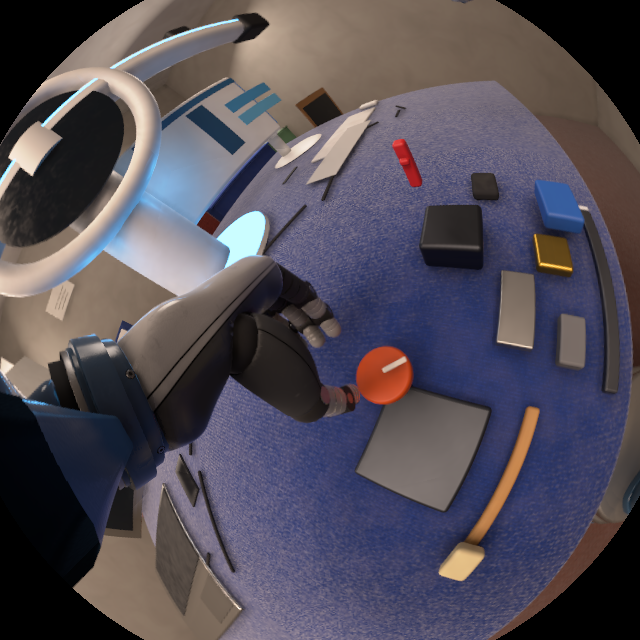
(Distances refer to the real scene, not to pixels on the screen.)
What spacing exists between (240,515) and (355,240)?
597mm

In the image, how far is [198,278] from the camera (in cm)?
63.0

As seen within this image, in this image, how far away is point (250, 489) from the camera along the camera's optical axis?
0.308 meters

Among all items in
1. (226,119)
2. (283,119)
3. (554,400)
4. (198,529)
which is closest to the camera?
(554,400)

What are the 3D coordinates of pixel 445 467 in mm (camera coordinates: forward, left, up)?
(170, -133, -157)

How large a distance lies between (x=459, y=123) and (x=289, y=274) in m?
0.727

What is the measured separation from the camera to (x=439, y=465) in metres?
0.175

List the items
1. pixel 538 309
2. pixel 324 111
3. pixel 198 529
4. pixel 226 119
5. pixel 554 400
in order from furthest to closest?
pixel 324 111 → pixel 226 119 → pixel 198 529 → pixel 538 309 → pixel 554 400

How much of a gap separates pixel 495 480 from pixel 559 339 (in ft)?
0.555

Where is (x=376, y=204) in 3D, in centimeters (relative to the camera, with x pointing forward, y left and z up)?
(41.8, -12.1, 24.8)

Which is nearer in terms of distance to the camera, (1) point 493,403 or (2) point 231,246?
(1) point 493,403

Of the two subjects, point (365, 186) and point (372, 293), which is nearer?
point (372, 293)

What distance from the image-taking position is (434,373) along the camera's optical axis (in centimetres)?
23.4

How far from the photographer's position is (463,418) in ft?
0.601

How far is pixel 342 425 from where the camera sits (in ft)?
0.903

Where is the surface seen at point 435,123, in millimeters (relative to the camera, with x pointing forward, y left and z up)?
(430, -368, 626)

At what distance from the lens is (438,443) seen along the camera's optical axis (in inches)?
7.38

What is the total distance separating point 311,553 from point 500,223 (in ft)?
1.913

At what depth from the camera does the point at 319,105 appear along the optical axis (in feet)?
3.714

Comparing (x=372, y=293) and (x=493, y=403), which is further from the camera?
(x=372, y=293)

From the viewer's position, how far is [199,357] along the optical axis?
75 mm

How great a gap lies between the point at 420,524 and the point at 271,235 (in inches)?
29.41

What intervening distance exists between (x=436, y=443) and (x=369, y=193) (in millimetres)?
503
